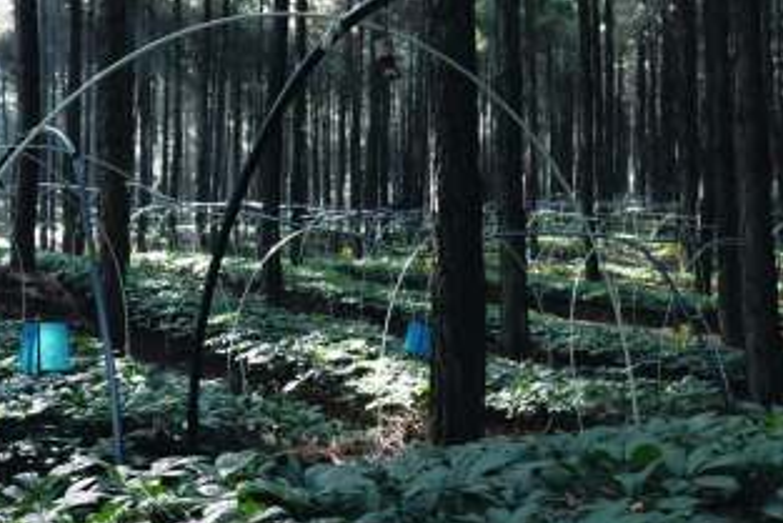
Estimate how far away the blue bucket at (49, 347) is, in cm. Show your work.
Edges: (17, 355), (72, 355)
True span ~ 27.9 cm
Span in pixels = 72 - 17 = 55 px
Focal length ~ 940 px
Depth = focal length * true span / span in pixels = 940 * 27.9 / 55 = 476.8 cm
